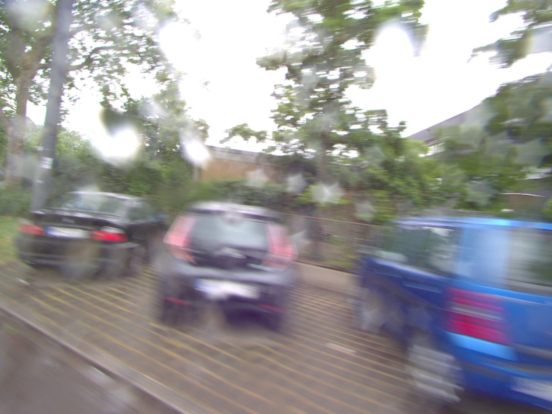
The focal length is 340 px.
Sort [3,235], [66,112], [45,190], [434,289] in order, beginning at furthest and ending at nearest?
[66,112]
[45,190]
[3,235]
[434,289]

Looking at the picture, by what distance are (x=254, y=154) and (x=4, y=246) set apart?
43.9 ft

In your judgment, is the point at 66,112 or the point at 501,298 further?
the point at 66,112

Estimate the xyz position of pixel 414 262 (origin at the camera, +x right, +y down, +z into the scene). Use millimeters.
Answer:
(1564, 602, 3844)

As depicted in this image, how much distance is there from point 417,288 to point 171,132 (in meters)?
17.4

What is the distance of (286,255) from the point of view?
13.2 feet

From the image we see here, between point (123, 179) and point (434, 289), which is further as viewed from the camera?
point (123, 179)

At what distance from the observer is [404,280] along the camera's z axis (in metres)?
3.72

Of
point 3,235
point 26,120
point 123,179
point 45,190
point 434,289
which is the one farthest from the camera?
point 123,179

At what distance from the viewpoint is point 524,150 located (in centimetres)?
633

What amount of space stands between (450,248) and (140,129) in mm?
32292

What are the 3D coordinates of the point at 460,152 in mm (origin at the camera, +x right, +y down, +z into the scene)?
(4266, -1208, 7939)

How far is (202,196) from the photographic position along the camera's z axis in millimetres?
11770

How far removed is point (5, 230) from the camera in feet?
27.8

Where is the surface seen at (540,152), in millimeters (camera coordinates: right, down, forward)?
(5115, -1010, 6651)

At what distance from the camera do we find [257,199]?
10.5 meters

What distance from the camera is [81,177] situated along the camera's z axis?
50.6 ft

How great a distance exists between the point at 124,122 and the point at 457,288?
118 ft

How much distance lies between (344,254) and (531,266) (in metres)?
5.48

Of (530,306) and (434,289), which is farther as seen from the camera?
(434,289)

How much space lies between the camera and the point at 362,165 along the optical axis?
1908 centimetres

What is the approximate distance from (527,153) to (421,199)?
12152mm

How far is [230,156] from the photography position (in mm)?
20195
